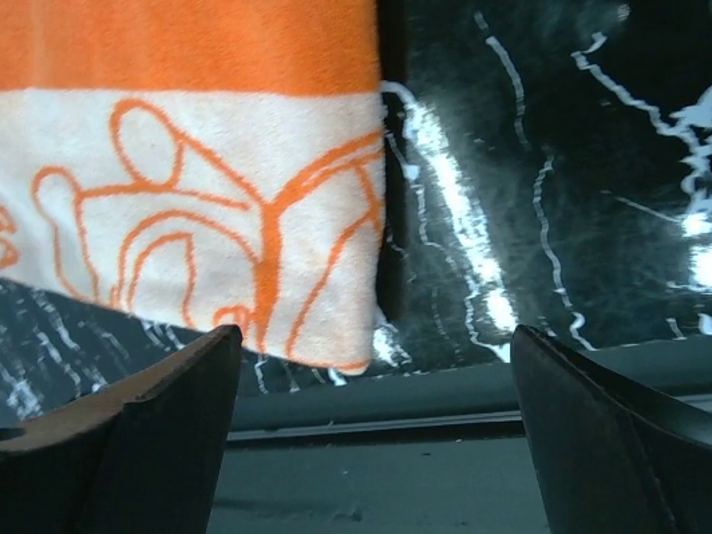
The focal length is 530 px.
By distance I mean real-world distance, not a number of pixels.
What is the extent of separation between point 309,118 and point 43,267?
22.6 cm

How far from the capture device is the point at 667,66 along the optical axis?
0.560 feet

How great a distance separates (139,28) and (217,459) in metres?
0.194

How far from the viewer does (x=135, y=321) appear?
37.3 centimetres

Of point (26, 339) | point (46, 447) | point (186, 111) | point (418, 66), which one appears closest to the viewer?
point (46, 447)

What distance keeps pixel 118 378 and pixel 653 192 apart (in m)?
0.392

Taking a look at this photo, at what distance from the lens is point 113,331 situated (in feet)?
1.288

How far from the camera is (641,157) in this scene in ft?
0.608

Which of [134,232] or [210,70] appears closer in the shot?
[210,70]

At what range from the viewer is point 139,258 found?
0.292m

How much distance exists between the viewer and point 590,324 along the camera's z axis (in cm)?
22.1

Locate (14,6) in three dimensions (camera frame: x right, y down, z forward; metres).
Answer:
(-0.165, -0.126, 0.260)

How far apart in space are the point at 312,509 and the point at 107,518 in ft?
1.053

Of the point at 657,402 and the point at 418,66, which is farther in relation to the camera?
the point at 418,66

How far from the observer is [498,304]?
0.780ft

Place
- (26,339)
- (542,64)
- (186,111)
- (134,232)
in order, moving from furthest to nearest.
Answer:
1. (26,339)
2. (134,232)
3. (186,111)
4. (542,64)

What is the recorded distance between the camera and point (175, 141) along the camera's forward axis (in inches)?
10.01

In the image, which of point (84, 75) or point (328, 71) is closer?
point (328, 71)

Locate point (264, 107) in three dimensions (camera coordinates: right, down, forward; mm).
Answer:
(-38, -67, 223)

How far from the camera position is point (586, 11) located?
0.574 ft

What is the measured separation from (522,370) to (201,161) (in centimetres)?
18.2

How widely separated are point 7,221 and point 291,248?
205mm

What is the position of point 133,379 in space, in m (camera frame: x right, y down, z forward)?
(-0.045, 0.023, 0.107)
